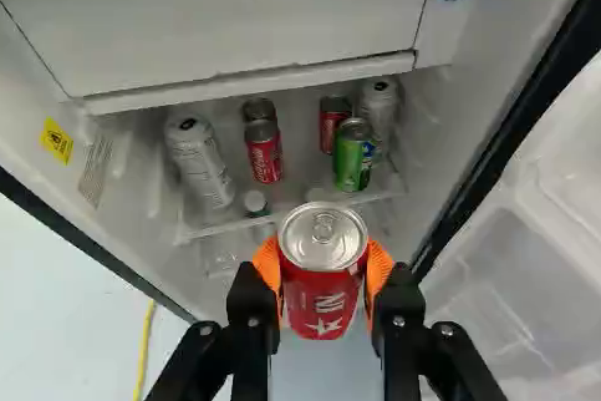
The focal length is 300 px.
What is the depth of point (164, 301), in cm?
45.0
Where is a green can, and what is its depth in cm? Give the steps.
Pixel: (352, 156)
Endpoints: (354, 115), (354, 191)
Size in the image = 191 - 115 = 76 px
True size ≈ 12.5 cm
Depth = focal length · true size / size in the image = 300 · 12.5 / 76 = 49.3 cm
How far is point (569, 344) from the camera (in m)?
0.26
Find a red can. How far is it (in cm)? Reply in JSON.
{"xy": [324, 295], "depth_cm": 18.2}
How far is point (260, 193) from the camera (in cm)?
54.3
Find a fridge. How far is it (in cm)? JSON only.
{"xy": [227, 16], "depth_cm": 23.6}
